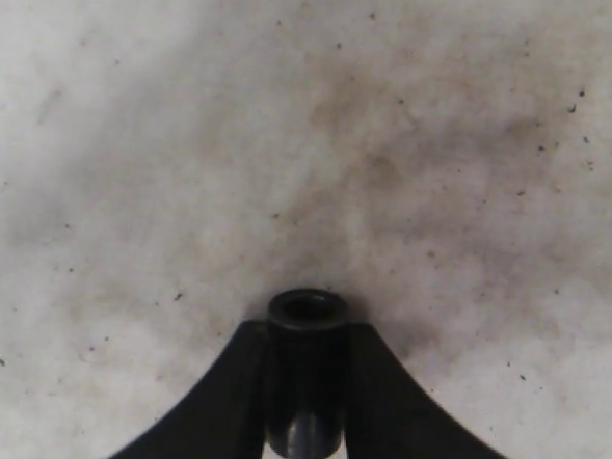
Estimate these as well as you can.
Looking at this photo, what's the depth of the black sleeve seen at (307,375), in cm? -> 10.5 centimetres
Looking at this photo, what's the depth of point (309,43), in cm? -> 9.9 centimetres
Looking at this photo, what's the depth of point (161,179), in cm? -> 10.8 centimetres
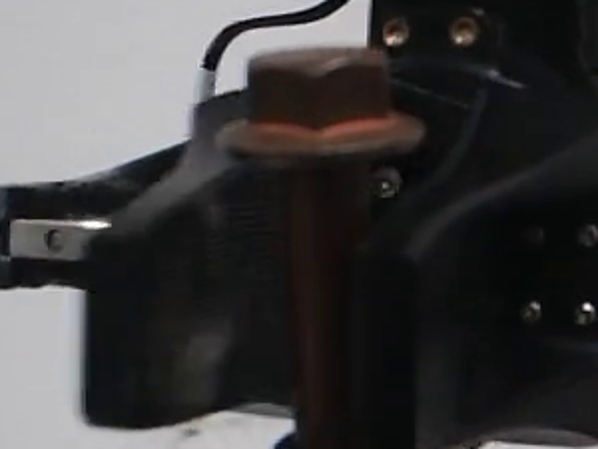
Looking at this photo, what's the depth of the rusty hex-head bolt seen at (319,276), in cm? -> 9.8 centimetres
Looking at this photo, what's the depth of point (214,446), in cm? -> 69.6 centimetres
Looking at this photo, what's the depth of point (361,106), in cm? -> 9.5 centimetres
